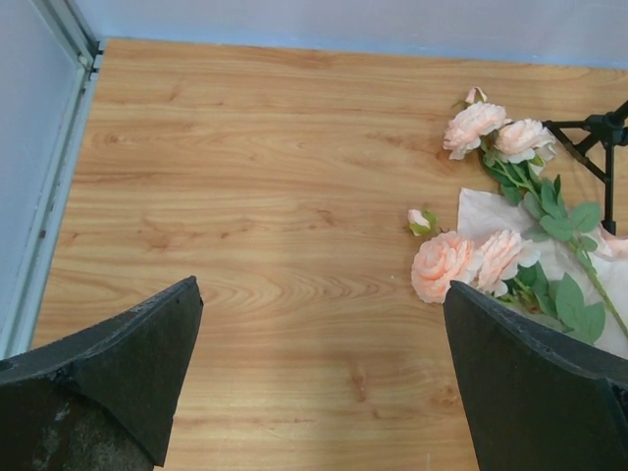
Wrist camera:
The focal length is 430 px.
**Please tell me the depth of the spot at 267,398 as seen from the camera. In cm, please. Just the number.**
40.7

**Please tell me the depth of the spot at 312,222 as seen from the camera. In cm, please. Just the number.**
47.4

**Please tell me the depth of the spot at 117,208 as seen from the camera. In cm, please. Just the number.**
47.2

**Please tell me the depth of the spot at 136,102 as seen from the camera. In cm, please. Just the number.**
52.3

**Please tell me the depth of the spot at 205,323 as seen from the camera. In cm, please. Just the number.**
43.1

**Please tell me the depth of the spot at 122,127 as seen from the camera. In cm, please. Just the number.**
51.0

